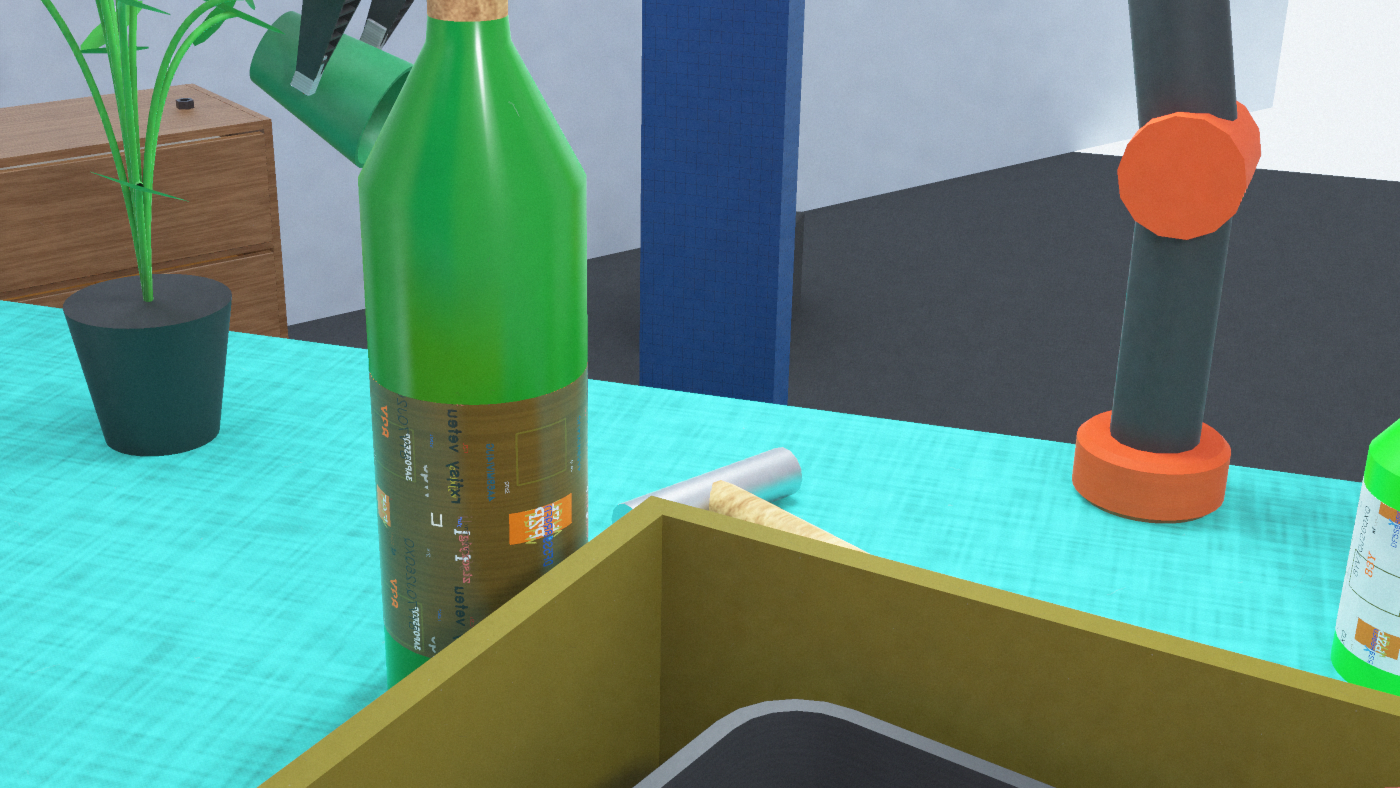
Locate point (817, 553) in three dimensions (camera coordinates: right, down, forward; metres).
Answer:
(0.043, 0.058, 0.628)

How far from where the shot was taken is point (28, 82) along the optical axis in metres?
3.133

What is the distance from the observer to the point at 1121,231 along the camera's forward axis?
14.309 ft

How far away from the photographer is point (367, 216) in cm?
65.2

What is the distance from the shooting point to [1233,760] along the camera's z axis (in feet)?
1.872

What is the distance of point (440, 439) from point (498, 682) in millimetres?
125

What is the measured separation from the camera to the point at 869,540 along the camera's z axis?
2.944ft

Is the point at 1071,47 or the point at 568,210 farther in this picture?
the point at 1071,47

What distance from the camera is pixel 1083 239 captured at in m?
4.293

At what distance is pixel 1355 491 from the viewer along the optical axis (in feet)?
3.161

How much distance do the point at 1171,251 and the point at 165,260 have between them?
148.8 centimetres

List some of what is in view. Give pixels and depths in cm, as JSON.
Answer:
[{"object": "bottle", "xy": [472, 335], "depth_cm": 64.8}]

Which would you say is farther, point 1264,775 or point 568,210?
point 568,210

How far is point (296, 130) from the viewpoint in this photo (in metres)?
3.496

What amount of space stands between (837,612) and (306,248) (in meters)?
3.114

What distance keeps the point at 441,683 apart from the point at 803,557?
0.150 metres

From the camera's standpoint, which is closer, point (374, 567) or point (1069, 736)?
point (1069, 736)

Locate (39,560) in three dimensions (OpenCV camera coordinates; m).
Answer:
(-0.329, 0.083, 0.859)
